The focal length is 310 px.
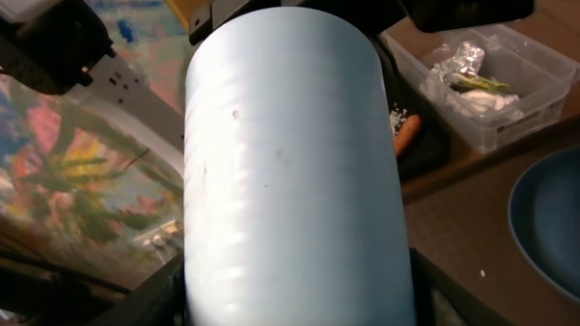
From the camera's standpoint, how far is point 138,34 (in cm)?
89.1

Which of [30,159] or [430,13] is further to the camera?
[30,159]

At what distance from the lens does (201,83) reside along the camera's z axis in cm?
8.4

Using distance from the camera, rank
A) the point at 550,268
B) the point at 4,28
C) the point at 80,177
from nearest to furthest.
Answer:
the point at 4,28, the point at 550,268, the point at 80,177

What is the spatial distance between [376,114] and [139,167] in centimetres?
129.7

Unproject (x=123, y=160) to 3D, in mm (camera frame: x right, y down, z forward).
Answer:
(-636, -10, 1190)

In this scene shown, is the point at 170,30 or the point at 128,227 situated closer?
the point at 170,30

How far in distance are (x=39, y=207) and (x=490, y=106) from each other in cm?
160.4

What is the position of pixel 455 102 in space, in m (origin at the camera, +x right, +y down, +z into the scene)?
(0.241, -0.088, 0.450)

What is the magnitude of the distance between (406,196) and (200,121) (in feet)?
1.47

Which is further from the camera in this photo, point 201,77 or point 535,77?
point 535,77

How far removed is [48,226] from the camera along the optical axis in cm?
137.6

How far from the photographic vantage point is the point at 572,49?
1.663 feet

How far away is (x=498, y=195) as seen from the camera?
419mm

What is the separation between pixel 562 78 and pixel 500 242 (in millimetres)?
219

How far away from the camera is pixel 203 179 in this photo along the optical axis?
0.247 feet

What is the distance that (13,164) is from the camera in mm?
1124

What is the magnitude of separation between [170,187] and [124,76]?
1.03 m

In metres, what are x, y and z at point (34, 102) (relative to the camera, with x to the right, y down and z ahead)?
(-0.805, -0.190, 0.979)

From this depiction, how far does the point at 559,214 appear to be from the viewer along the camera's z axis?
37.1 cm

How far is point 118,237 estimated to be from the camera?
1.51m

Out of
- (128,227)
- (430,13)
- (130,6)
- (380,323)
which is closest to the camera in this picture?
(380,323)

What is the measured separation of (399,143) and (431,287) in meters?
0.48
